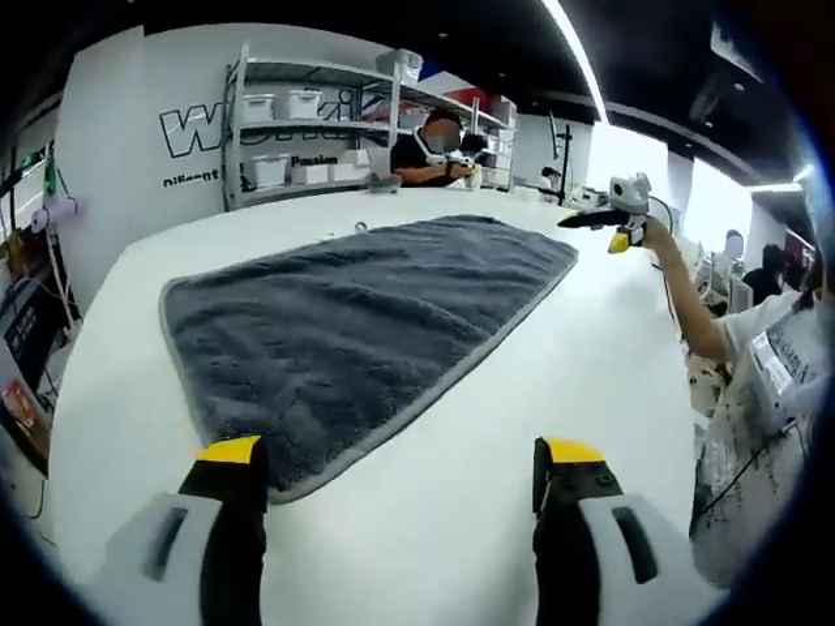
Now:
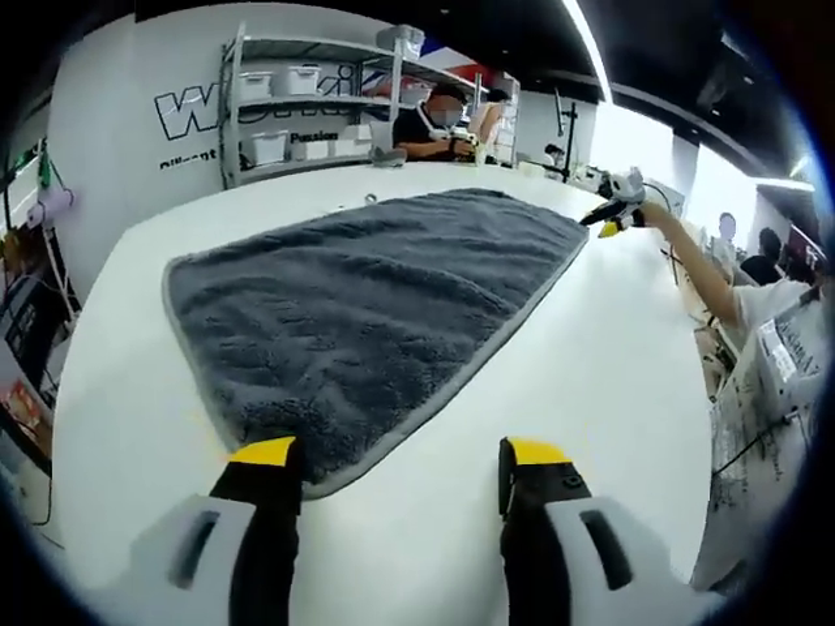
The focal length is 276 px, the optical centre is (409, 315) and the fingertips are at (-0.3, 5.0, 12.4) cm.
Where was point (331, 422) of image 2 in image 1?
[299, 435]
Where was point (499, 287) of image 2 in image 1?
[473, 314]
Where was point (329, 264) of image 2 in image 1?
[312, 291]
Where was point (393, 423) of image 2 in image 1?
[354, 440]
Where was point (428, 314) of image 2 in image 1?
[399, 341]
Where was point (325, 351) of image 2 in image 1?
[299, 372]
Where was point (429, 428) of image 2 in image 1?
[390, 446]
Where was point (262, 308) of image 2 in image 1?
[248, 331]
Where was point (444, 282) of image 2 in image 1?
[417, 310]
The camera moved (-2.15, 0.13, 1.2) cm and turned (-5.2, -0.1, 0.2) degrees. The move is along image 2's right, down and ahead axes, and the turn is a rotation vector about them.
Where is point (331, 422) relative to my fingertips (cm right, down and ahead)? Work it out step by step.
In image 1: (299, 435)
Lens distortion: too large to triangulate
Depth ≈ 12.6 cm
Right of the camera ≈ -3.9 cm
Down from the camera ≈ 5.3 cm
From the fingertips = (right, down, depth) - fingertips = (-3.9, 5.3, 12.6) - (-0.3, 5.0, 12.4) = (-3.6, 0.3, 0.2) cm
Would the fingertips close on that exact spot? maybe
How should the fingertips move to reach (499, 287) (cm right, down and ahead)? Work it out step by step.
In image 1: (473, 314)
Lens distortion: too large to triangulate
Depth ≈ 24.2 cm
Right of the camera ≈ 8.2 cm
Down from the camera ≈ -2.5 cm
From the fingertips = (right, down, depth) - fingertips = (8.2, -2.5, 24.2) - (-0.3, 5.0, 12.4) = (8.5, -7.5, 11.8) cm
Would the fingertips close on that exact spot? no
